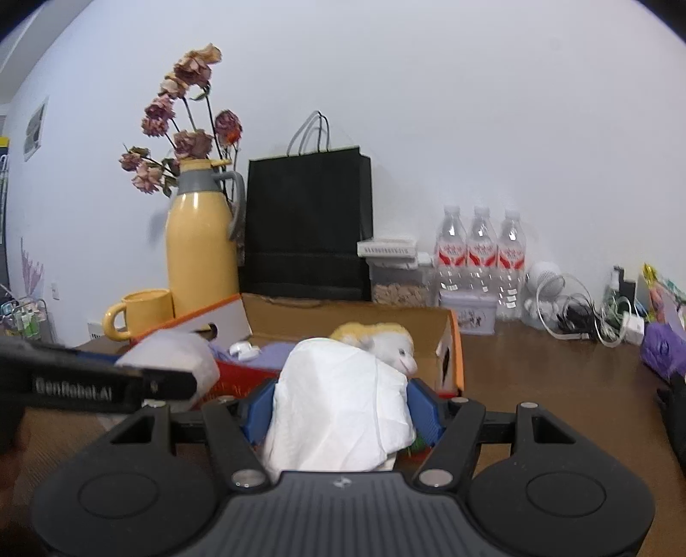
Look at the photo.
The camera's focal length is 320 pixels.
Prompt: checking depth order, the point at (398, 358) or the point at (378, 91) nearer the camera?
Response: The point at (398, 358).

Prompt: camera to the point at (373, 169) distance pls
Use metres. No need to be exact.
Response: 0.64 metres.

Prompt: Distance of the point at (547, 173) from camera < 1.1 metres? Answer yes or no.
Response: Yes.

Prompt: Estimate the camera's range to the point at (133, 124). Use metres. No need to be exact.
Response: 0.79 metres.

Prompt: Say the depth of the point at (471, 441). Use metres. No need to be exact.
Response: 0.07 metres.

